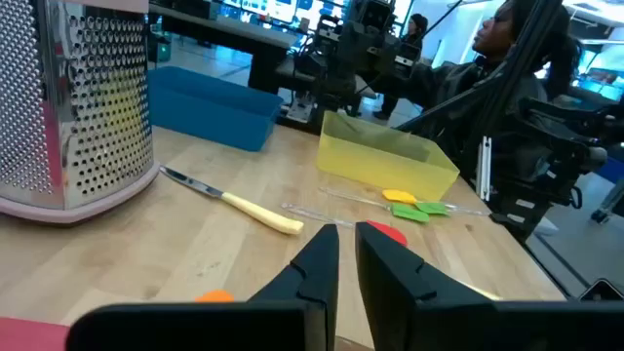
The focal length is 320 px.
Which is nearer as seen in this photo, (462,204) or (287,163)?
(287,163)

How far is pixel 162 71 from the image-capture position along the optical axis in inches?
24.87

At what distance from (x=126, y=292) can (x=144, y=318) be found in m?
0.269

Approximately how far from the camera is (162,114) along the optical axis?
53.2cm

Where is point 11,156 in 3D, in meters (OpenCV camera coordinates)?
(-0.249, -0.018, 0.256)

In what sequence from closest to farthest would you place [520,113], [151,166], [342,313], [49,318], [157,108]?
1. [49,318]
2. [342,313]
3. [151,166]
4. [157,108]
5. [520,113]

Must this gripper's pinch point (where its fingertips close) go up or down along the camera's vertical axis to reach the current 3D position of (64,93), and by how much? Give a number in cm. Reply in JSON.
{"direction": "up", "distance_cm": 8.6}

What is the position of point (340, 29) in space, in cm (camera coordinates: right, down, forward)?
(4.4, -25.0, 52.8)

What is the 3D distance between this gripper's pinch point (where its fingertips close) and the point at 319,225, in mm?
305

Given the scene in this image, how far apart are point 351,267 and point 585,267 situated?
7.004 feet

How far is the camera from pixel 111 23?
260mm

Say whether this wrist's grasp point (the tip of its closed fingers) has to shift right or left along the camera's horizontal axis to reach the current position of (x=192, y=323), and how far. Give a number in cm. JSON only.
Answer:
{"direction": "left", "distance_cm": 2.4}

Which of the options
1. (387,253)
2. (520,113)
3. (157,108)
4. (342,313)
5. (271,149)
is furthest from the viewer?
(520,113)

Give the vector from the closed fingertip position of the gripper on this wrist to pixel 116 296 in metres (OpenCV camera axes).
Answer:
(-0.168, 0.076, 0.140)

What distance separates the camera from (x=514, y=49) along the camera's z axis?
66.6 centimetres

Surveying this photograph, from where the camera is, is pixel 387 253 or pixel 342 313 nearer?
pixel 387 253

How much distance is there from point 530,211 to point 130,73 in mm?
870

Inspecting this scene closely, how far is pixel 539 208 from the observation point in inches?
29.84

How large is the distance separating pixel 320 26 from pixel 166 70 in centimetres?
34.0

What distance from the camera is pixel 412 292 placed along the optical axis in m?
0.061

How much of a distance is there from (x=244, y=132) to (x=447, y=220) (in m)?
0.375

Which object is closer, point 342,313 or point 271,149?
point 342,313

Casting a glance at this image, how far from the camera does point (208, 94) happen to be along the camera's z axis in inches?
27.23

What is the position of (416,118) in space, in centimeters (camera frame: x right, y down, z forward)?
(24.3, -14.3, 74.9)

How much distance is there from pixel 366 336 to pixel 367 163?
322 millimetres

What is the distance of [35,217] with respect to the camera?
0.270 metres

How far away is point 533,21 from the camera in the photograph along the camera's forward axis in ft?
2.091
